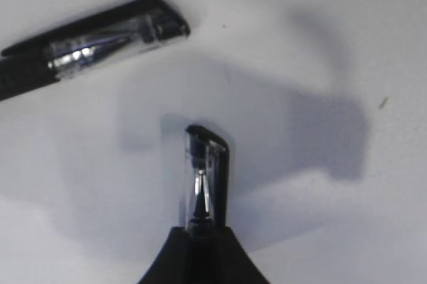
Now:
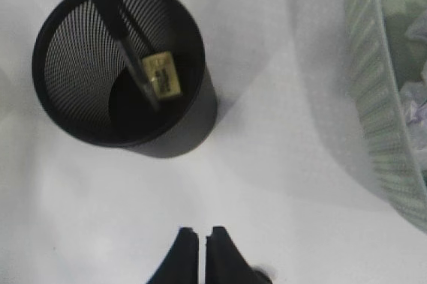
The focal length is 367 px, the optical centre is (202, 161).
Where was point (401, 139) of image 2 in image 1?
out of view
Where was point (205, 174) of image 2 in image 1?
out of view
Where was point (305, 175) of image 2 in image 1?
out of view
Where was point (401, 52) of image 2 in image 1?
out of view
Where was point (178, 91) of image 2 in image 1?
out of view
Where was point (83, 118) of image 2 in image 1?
out of view
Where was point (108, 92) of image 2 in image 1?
out of view
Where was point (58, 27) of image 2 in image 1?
out of view
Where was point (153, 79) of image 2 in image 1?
out of view
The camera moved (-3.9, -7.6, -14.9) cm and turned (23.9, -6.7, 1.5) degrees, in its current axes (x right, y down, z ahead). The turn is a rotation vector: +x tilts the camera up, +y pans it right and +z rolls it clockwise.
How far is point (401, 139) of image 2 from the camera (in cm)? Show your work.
Match in image 1: out of view, so can't triangulate
Estimated depth: about 16.9 cm
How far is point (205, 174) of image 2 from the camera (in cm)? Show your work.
Match in image 1: out of view, so can't triangulate
Estimated depth: about 26.7 cm
